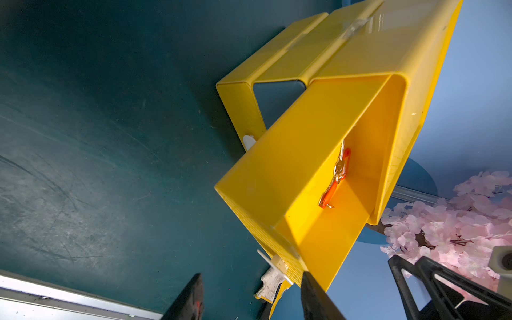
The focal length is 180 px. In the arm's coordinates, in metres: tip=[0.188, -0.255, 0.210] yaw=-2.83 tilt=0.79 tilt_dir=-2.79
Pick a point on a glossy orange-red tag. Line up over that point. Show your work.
Glossy orange-red tag: pixel (331, 194)
Spot straight below the gripper: (139, 162)
Error right in the image ≈ 0.204 m
Error up in the image ≈ -0.064 m
Image right, in the arm's axes = (cos(yaw), sin(yaw)) = (cos(-2.83), sin(-2.83)) = (-0.952, -0.307)
Image up, in the arm's axes = (-sin(yaw), cos(yaw)) = (0.307, -0.952)
Move = error right × image right + error up × image up = 0.204 × (-0.952, -0.307) + (-0.064) × (0.307, -0.952) = (-0.214, -0.002) m
Target = tip + move = (0.188, -0.255) + (-0.214, -0.002) = (-0.026, -0.257) m
Distance to move = √((-0.214)² + (-0.002)²) = 0.214 m
Already lined up (within 0.02 m)? 0.214 ≥ 0.02, so no
